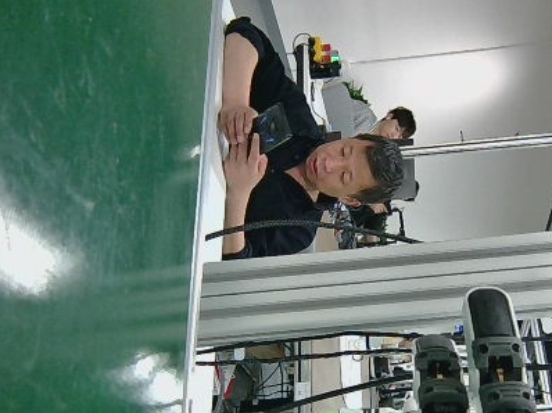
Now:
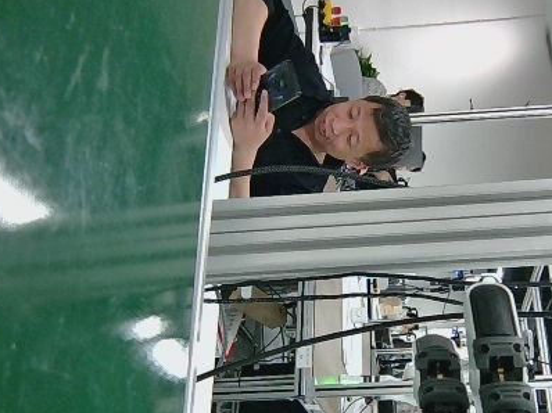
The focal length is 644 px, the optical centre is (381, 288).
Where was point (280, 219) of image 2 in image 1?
[274, 280]
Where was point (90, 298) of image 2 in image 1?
[82, 411]
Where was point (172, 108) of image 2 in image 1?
[162, 197]
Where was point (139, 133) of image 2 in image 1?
[129, 230]
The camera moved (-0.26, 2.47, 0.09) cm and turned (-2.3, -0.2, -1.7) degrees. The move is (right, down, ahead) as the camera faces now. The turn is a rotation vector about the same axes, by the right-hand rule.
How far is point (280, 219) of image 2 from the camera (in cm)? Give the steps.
In image 1: (274, 280)
Lens distortion: small
With the camera's turn undone = (274, 280) rotated by (2.3, 0.2, 1.7) degrees = (277, 251)
Shift in y = 251 - 219 = 32 px
Pixels from centre = 251 - 288 = -37 px
Depth = (focal length · move down - pixels from centre · move ahead) / shift = (644 · 2.47 - (-37) · 0.09) / 32 = (1590.68 - (-3.33)) / 32 = 1594.01 / 32 = 49.8 cm
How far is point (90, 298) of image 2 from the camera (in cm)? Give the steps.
In image 1: (82, 411)
Lens distortion: small
With the camera's turn undone = (82, 411) rotated by (2.3, 0.2, 1.7) degrees = (84, 375)
Shift in y = 375 - 298 = 77 px
Pixels from centre = 375 - 288 = 87 px
Depth = (focal length · move down - pixels from centre · move ahead) / shift = (644 · 2.47 - 87 · 0.09) / 77 = (1590.68 - 7.83) / 77 = 1582.85 / 77 = 20.6 cm
